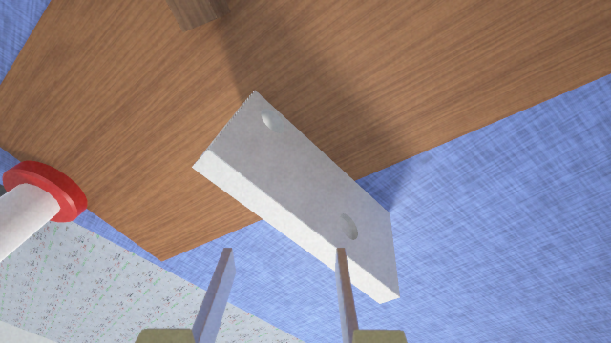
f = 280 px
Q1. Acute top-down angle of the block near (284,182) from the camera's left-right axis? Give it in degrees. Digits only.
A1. 44

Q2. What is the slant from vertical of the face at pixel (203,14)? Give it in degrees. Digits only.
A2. 90

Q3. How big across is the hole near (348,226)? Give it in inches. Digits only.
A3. 0.9

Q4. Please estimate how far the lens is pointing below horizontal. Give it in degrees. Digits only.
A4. 52

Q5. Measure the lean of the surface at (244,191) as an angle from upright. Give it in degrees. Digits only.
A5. 90

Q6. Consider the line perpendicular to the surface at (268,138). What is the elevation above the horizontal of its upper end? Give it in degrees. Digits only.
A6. 0

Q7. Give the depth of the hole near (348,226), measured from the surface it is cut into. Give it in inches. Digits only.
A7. 0.2

